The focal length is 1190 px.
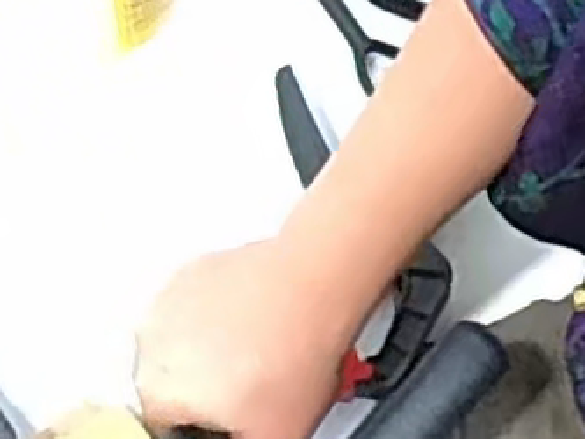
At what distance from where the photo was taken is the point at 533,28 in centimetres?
39.8

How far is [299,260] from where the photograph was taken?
464 millimetres

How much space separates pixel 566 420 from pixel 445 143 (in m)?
0.202

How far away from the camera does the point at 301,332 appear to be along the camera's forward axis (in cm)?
46.4

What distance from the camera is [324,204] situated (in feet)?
1.508

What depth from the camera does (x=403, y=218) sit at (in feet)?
1.469

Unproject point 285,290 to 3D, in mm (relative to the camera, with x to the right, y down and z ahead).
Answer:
(-3, 28, 467)

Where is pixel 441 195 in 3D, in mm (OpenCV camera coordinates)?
(55, -9, 443)

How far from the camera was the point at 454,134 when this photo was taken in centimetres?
43.4

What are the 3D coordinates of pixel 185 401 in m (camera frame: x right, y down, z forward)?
(-0.044, 0.074, 0.487)

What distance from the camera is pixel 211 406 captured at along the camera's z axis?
1.589 feet

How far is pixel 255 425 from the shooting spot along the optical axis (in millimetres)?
481

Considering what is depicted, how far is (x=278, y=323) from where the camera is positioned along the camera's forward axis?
1.536 feet

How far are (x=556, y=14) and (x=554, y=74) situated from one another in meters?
0.022
